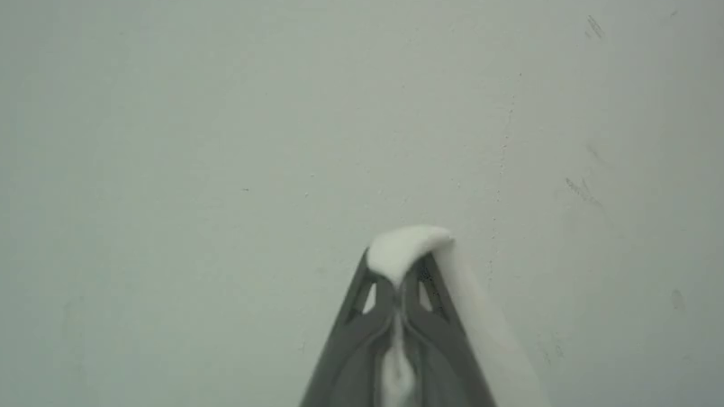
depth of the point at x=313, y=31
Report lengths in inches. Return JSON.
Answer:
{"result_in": 9.8}
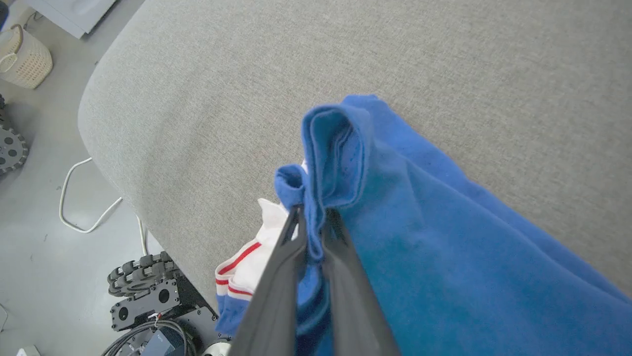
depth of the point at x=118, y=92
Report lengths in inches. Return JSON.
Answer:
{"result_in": 12.5}
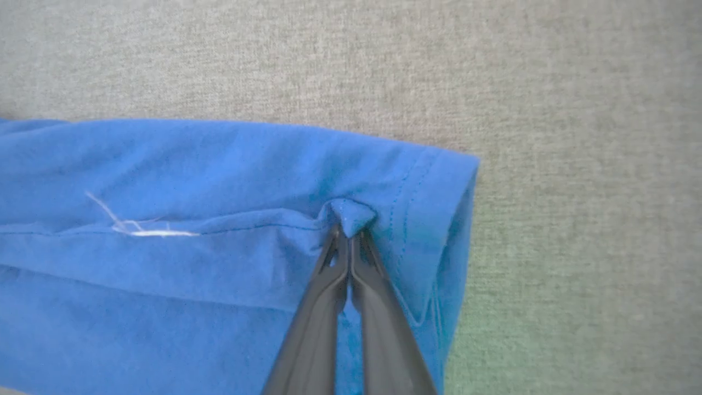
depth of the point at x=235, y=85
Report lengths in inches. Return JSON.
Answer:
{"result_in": 4.4}
